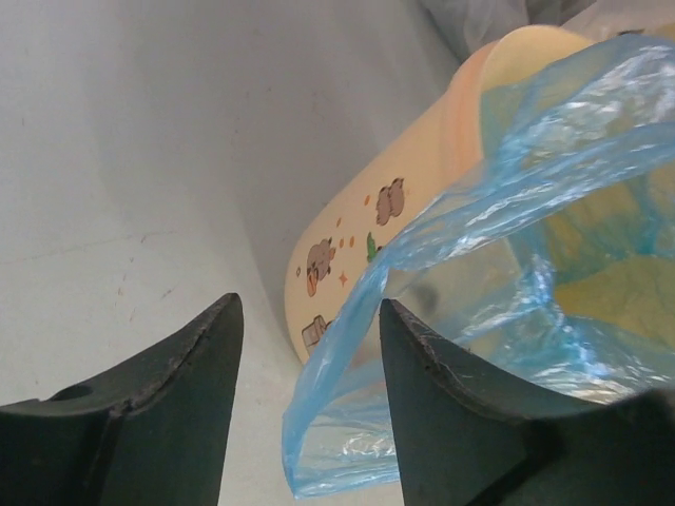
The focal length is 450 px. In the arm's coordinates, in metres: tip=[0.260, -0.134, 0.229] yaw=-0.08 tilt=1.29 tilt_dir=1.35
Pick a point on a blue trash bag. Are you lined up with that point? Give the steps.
Blue trash bag: at (575, 264)
Spot straight below the gripper: (174, 378)
Error right in the image ≈ 0.253 m
Error up in the image ≈ 0.080 m
Image right, in the arm's axes = (cos(yaw), sin(yaw)) = (cos(-0.08), sin(-0.08)) = (0.997, -0.080)
Image up, in the arm's axes = (-sin(yaw), cos(yaw)) = (0.080, 0.997)
Move = error right × image right + error up × image up = 0.253 × (0.997, -0.080) + 0.080 × (0.080, 0.997) = (0.259, 0.060) m
Target = tip + move = (0.260, -0.134) + (0.259, 0.060) = (0.519, -0.074) m
Distance to move = √(0.259² + 0.060²) = 0.266 m
Lined up (within 0.02 m)? 0.266 ≥ 0.02, so no
